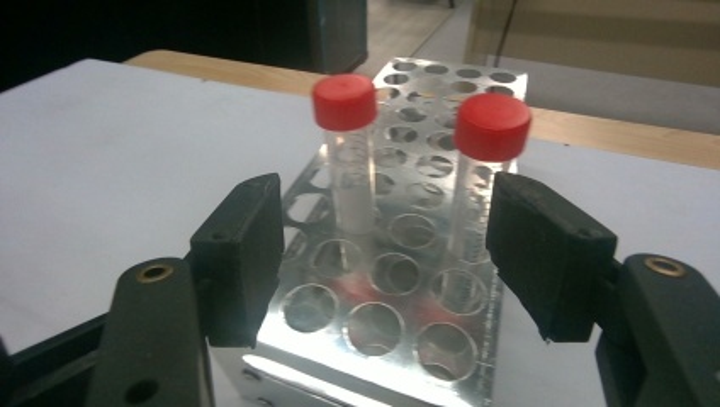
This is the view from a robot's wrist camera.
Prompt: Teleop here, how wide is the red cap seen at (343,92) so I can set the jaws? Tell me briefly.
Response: 2.0 centimeters, roughly.

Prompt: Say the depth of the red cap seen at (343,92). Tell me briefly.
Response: It's about 11.6 centimeters away.

